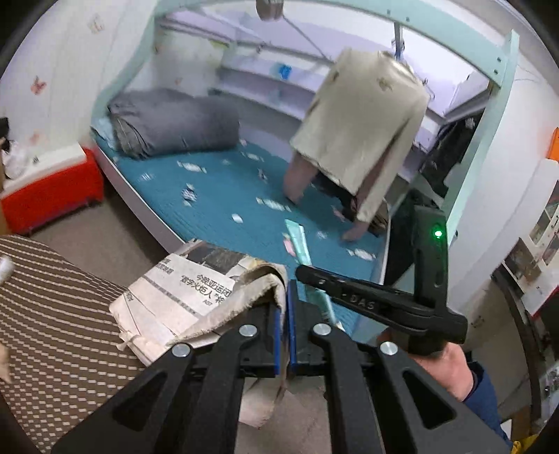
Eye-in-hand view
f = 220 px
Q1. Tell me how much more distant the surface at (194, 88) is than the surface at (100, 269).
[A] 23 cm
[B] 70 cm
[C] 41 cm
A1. [B]

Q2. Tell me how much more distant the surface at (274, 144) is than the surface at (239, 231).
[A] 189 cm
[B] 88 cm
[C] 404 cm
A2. [B]

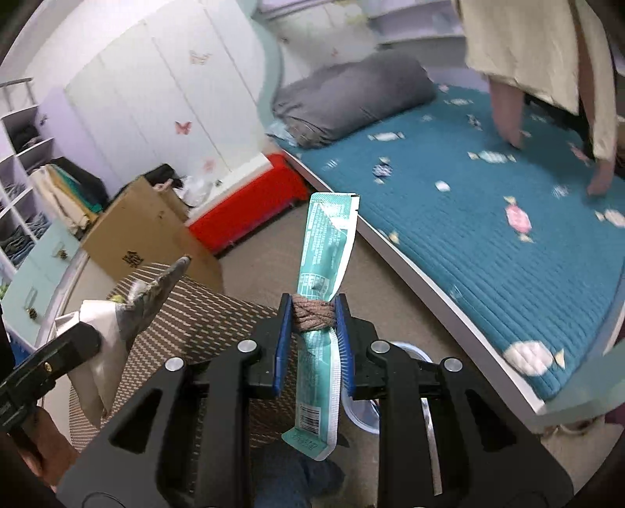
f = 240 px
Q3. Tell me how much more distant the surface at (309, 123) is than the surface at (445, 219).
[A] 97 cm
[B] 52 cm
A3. [B]

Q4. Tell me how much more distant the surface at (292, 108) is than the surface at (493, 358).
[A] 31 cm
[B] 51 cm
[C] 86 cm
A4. [C]

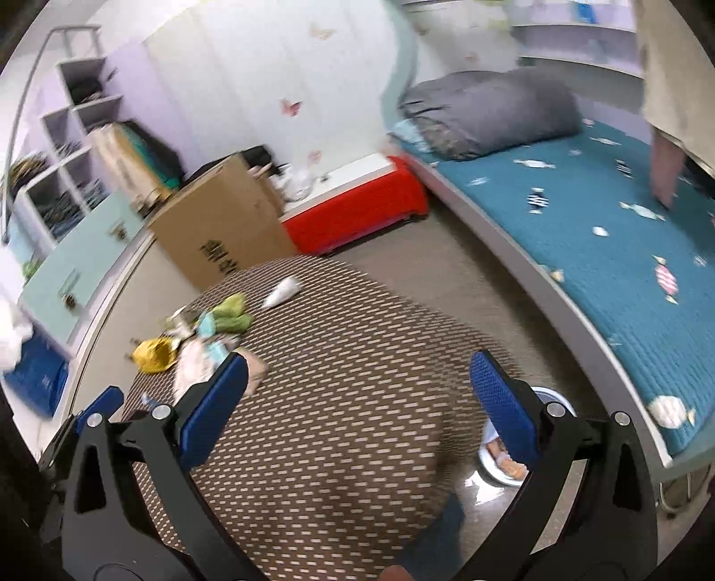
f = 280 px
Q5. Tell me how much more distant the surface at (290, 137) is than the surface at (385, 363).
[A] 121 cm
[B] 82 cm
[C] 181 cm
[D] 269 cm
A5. [A]

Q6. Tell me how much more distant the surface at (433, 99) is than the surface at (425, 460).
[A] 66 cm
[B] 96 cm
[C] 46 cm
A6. [B]

